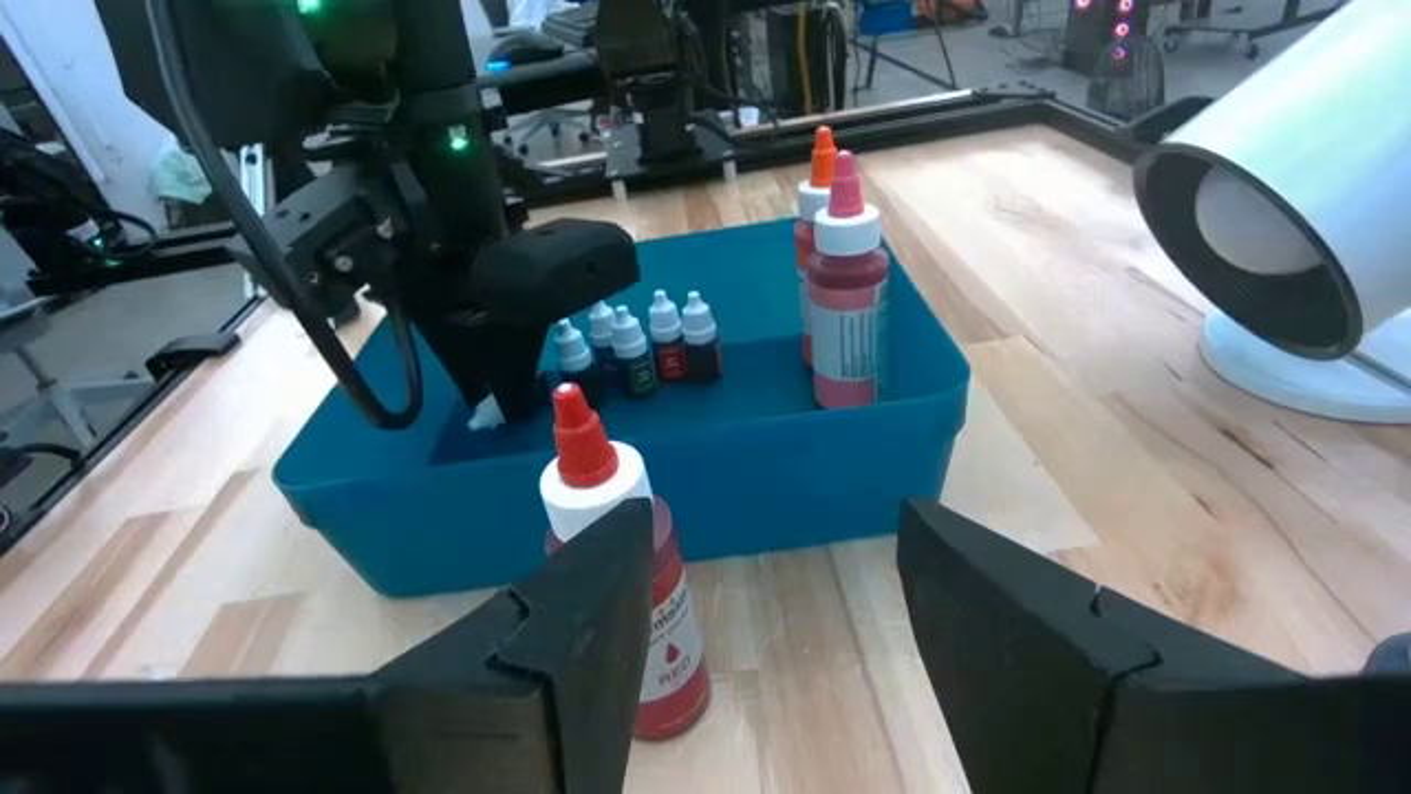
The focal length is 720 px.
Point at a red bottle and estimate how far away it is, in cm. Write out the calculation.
Position in the image: (849, 261)
Edge pixels: (810, 280), (887, 280)
Span in the image = 887 - 810 = 77 px
True span ~ 3.3 cm
Distance from the camera = focal length * true span / span in the image = 720 * 3.3 / 77 = 30.9 cm
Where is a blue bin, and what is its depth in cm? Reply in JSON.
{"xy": [781, 475], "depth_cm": 25.2}
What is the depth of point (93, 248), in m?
0.693
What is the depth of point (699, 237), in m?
0.384
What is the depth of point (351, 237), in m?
0.268
